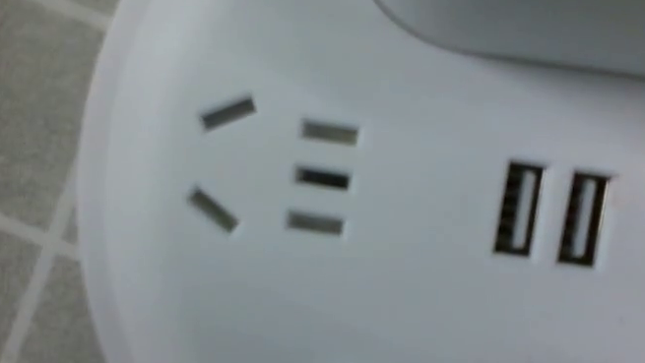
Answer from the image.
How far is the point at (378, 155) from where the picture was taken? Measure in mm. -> 122 mm
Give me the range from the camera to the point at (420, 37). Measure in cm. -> 12.0 cm
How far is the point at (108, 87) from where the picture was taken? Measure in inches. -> 5.0 in
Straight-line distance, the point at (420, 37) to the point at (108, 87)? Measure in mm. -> 44 mm
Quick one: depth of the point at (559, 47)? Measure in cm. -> 10.9 cm
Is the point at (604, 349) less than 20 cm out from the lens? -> yes
